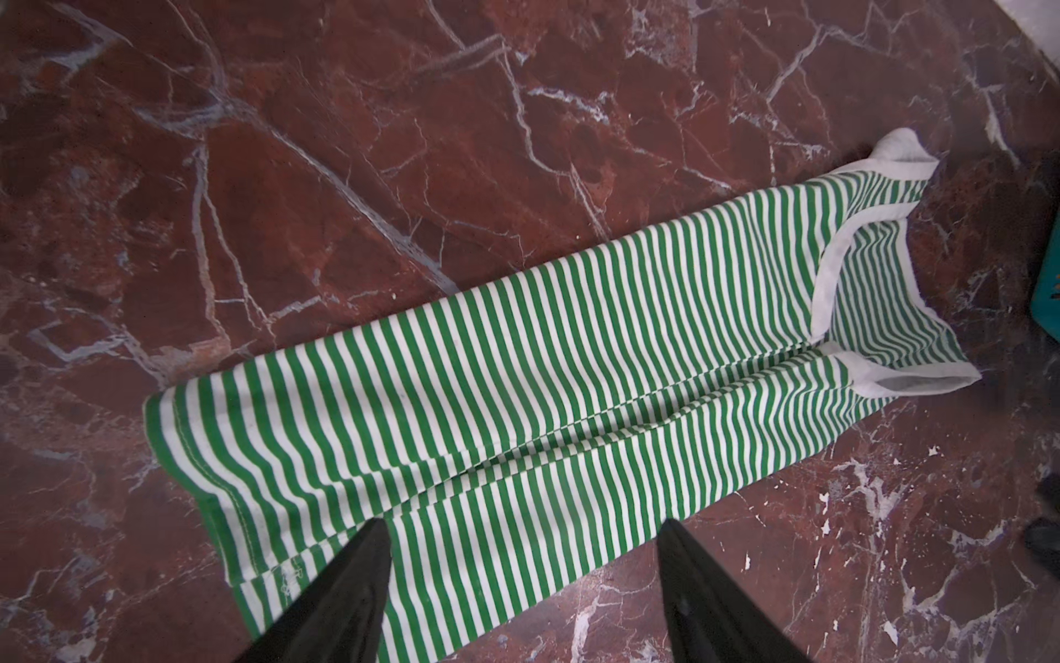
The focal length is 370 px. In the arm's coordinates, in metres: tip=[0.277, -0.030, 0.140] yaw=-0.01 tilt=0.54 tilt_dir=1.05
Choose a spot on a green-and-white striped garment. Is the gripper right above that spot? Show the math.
Green-and-white striped garment: pixel (550, 410)
Going straight down, the gripper lands at: (463, 426)
Offset right in the picture ≈ 0.051 m
Offset up in the picture ≈ 0.006 m
Picture right, in the arm's axes = (cos(yaw), sin(yaw)) = (cos(-0.01), sin(-0.01)) = (1.000, -0.010)
Picture up, in the arm's axes = (-sin(yaw), cos(yaw)) = (0.010, 1.000)
Move = offset right × picture right + offset up × picture up = 0.051 × (1.000, -0.010) + 0.006 × (0.010, 1.000) = (0.051, 0.005) m
Target = tip + move = (0.277, -0.030) + (0.051, 0.005) = (0.328, -0.025) m
Distance to move = √(0.051² + 0.005²) = 0.051 m
Lined up (within 0.02 m)? 0.051 ≥ 0.02, so no
